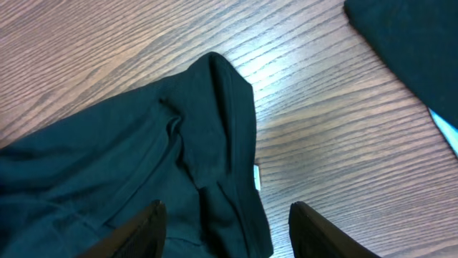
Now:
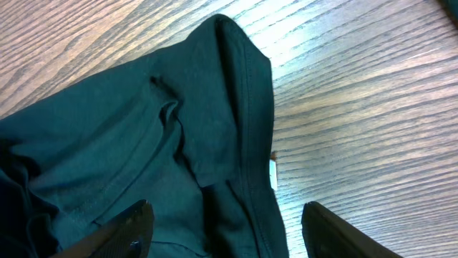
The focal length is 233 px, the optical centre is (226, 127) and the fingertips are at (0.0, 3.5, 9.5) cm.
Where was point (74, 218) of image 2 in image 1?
[87, 221]
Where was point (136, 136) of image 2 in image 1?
[144, 147]
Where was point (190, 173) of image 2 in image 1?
[189, 177]
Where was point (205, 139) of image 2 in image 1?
[201, 148]
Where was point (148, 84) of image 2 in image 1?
[157, 104]
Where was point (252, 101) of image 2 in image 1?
[238, 118]
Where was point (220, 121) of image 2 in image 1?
[213, 134]
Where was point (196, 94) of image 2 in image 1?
[194, 112]
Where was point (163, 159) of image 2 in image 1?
[167, 165]
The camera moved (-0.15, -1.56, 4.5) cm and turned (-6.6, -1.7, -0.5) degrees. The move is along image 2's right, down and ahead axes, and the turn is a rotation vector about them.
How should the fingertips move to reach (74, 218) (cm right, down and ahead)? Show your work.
Same point in image 1: (87, 221)
Lens distortion: small
Corrected for the turn = (87, 221) rotated by (6.6, 1.7, 0.5) degrees = (101, 189)
Parallax in y = 189 - 218 = -29 px
Pixels from centre = 189 - 127 = 62 px
Depth = (focal length * move down - pixels from centre * move ahead) / parallax = (233 * (-1.56) - 62 * 4.5) / (-29) = (-363.48 - 279) / (-29) = -642.48 / (-29) = 22.2 cm
Right of the camera: about -14.7 cm
Down from the camera: about 8.7 cm
Offset = (right, down, depth) - fingertips = (-14.7, 8.7, 22.2) - (0.0, 3.5, 9.5) = (-14.7, 5.2, 12.7) cm
Would closing now pinch that exact spot? no
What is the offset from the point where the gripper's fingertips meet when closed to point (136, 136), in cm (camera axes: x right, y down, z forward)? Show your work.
Same point in image 1: (144, 147)
Lens distortion: small
Corrected for the turn = (144, 147) rotated by (6.6, 1.7, 0.5) degrees = (152, 119)
Parallax in y = 119 - 136 = -17 px
Pixels from centre = 119 - 127 = -8 px
Depth = (focal length * move down - pixels from centre * move ahead) / parallax = (233 * (-1.56) - (-8) * 4.5) / (-17) = (-363.48 - (-36)) / (-17) = -327.48 / (-17) = 19.3 cm
Right of the camera = (x - centre x) * depth / focal length = (136 - 226) * 19.3 / 233 = -7.5 cm
Down from the camera = (y - centre y) * depth / focal length = (136 - 127) * 19.3 / 233 = 0.7 cm
Offset = (right, down, depth) - fingertips = (-7.5, 0.7, 19.3) - (0.0, 3.5, 9.5) = (-7.5, -2.8, 9.8) cm
Would closing now pinch that exact spot? no
